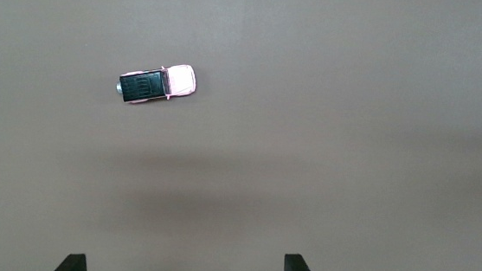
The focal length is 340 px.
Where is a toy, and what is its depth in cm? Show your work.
Position in the image: (175, 81)
Edges: (117, 89), (195, 79)
Size in the image = √((195 - 117)² + (89 - 79)²) = 79 px
Real size ≈ 13.3 cm
Distance = focal length · real size / size in the image = 340 · 13.3 / 79 = 57.2 cm
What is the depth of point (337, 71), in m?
0.595
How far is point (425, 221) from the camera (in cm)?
64.6
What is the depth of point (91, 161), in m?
0.622
